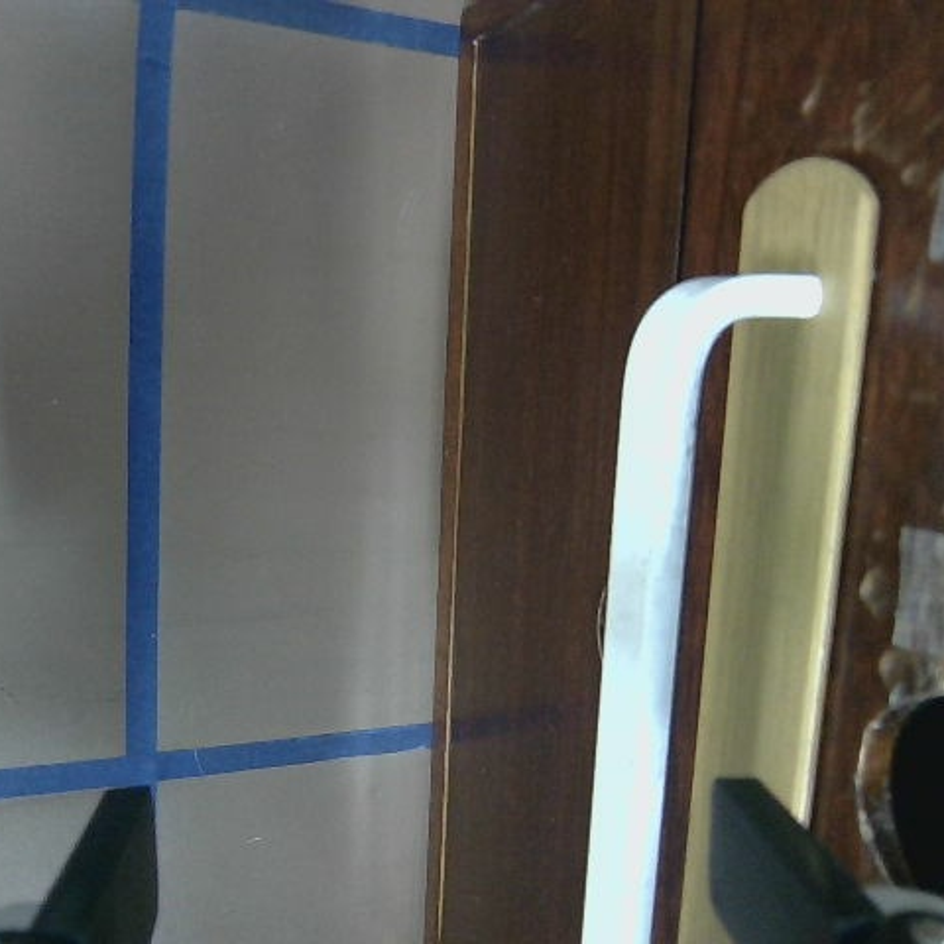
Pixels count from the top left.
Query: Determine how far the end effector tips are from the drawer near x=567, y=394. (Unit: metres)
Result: 0.126 m
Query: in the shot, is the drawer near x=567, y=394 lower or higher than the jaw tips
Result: higher
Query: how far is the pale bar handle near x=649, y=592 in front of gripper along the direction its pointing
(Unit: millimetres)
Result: 6 mm
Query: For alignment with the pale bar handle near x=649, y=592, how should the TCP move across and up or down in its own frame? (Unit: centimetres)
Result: right 4.0 cm, up 3.6 cm
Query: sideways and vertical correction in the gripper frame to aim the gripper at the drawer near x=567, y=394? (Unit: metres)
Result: right 0.044 m, up 0.069 m
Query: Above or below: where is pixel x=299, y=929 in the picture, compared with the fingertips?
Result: below
